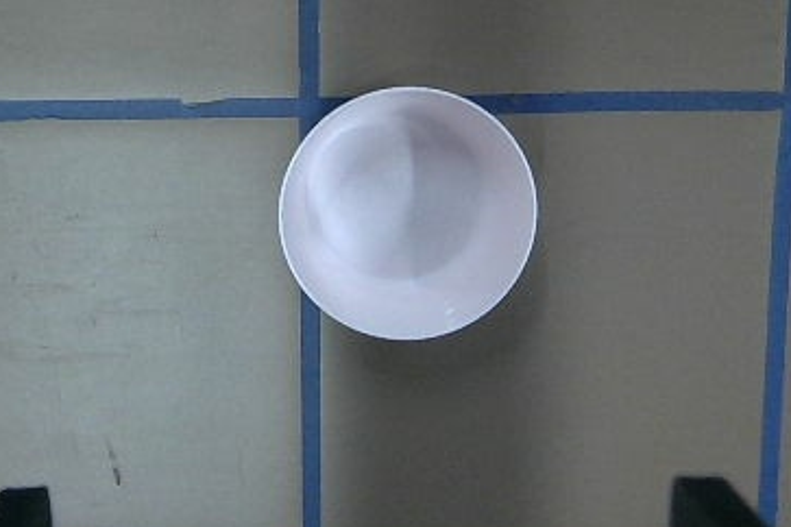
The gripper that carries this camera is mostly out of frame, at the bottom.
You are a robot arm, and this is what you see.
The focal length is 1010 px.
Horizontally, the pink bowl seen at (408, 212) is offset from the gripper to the right.
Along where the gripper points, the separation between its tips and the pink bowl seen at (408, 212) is 34.8 cm.
